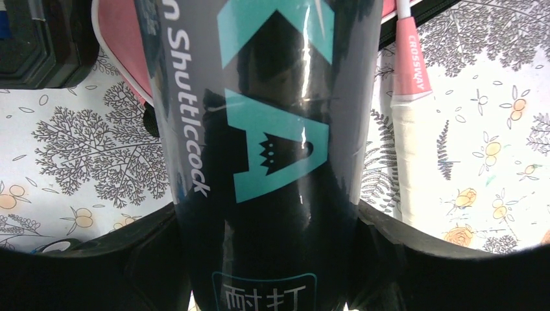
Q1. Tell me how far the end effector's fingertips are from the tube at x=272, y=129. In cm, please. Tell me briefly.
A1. The distance separating the tube at x=272, y=129 from the fingertips is 9.0 cm.

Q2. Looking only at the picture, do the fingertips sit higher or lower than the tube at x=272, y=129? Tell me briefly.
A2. The fingertips are lower in the picture.

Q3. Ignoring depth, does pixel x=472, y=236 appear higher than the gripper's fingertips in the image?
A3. No.

